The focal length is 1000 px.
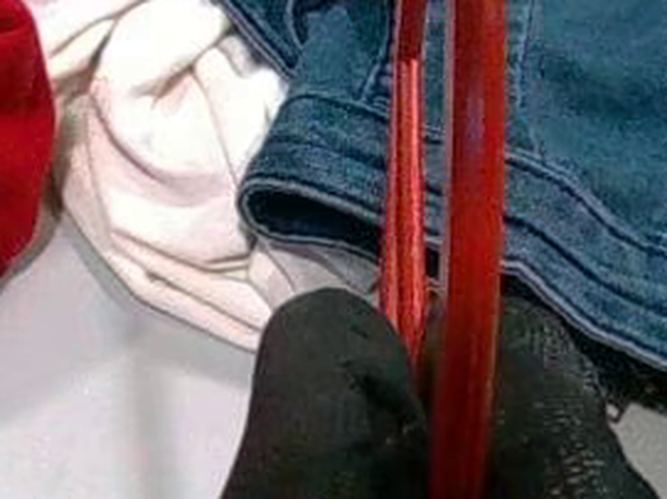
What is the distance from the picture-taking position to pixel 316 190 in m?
0.21

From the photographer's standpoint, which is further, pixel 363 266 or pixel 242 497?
pixel 363 266

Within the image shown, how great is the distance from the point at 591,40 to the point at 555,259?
10.1cm

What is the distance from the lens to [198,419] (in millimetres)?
215

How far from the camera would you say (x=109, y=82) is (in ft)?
0.86

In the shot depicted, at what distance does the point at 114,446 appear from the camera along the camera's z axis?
8.08 inches

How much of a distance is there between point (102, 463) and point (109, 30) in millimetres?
131

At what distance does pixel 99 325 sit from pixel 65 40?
9.0 centimetres

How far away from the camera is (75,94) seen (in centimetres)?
26.9

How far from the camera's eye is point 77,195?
0.25 meters

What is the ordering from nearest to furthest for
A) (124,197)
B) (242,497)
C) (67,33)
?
(242,497)
(124,197)
(67,33)

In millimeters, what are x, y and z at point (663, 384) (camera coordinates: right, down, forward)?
(78, 32, 238)

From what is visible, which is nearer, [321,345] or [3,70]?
[321,345]

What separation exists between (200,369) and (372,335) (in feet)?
0.49

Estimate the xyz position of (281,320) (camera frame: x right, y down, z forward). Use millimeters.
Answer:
(-5, 6, 87)

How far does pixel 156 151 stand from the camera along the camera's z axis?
0.811ft

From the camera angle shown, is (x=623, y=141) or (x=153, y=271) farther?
(x=623, y=141)

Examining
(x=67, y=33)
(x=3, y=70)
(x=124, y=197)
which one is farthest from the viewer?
(x=67, y=33)

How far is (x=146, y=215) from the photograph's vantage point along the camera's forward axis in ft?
0.79

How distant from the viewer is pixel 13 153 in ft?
0.72

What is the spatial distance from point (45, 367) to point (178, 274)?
0.118 ft

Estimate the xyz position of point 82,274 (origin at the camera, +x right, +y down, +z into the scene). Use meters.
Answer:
(-0.060, 0.006, 0.239)

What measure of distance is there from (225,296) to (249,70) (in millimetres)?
72
